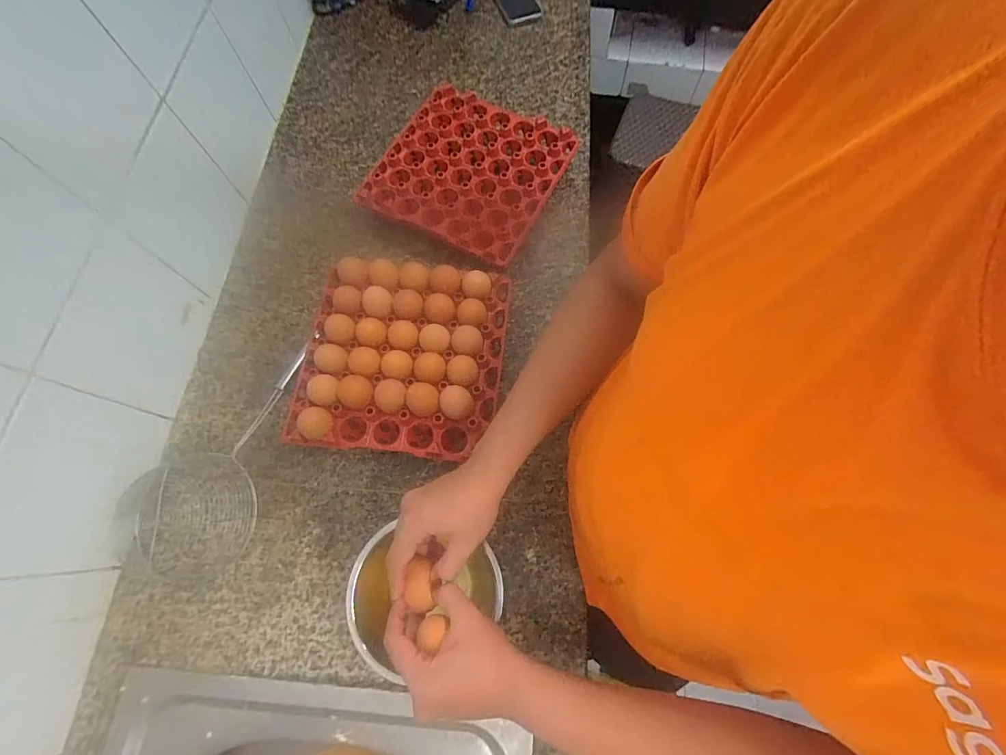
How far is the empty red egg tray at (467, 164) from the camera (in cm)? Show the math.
Endpoints: (394, 139), (544, 207)
Real size ≈ 28.8 cm
Size in the image = √((544 - 394)² + (207 - 139)²) = 165 px
Focal length ≈ 420 px
Distance = focal length × real size / size in the image = 420 × 28.8 / 165 = 73.3 cm
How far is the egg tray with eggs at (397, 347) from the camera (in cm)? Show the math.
Endpoints: (306, 351), (501, 375)
Real size ≈ 28.8 cm
Size in the image = √((501 - 306)² + (375 - 351)²) = 196 px
Distance = focal length × real size / size in the image = 420 × 28.8 / 196 = 61.7 cm
